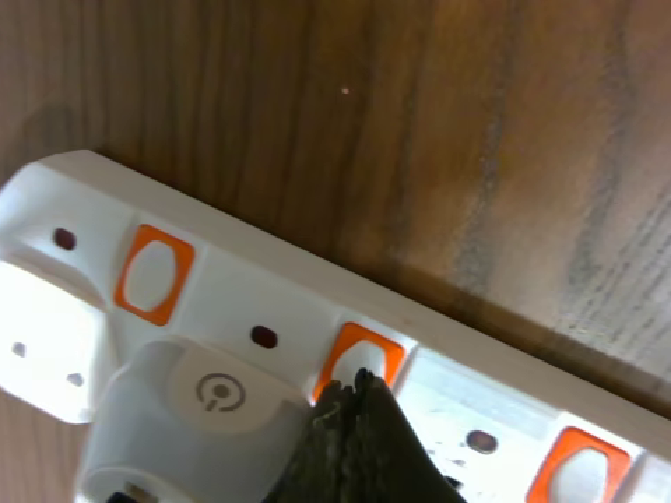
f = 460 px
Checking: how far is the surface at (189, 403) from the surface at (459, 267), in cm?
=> Approximately 6.7 centimeters.
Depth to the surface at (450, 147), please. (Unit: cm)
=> Maybe 9.8 centimeters.
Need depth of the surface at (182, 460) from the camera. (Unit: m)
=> The depth is 0.079 meters.
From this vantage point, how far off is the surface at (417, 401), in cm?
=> 9.9 centimeters from the camera.
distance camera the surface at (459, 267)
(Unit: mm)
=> I'd say 109 millimeters.
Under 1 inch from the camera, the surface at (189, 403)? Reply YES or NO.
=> NO.
